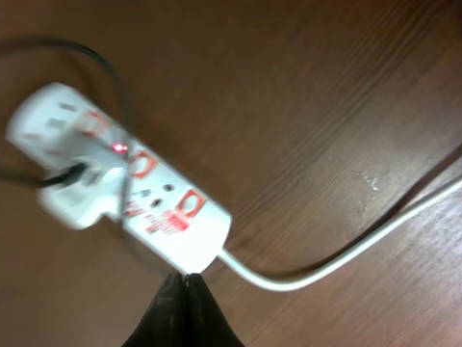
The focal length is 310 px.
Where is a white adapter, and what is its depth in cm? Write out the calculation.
Location: (62, 130)
Endpoints: (15, 113), (206, 265)
Apparent size = √((206 − 15)² + (265 − 113)²) = 244 px
Actual size ≈ 20.9 cm
Distance from the camera = focal length × actual size ÷ apparent size = 310 × 20.9 ÷ 244 = 26.6 cm
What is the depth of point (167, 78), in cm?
27.6
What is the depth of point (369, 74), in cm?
26.7
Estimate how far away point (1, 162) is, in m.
0.30
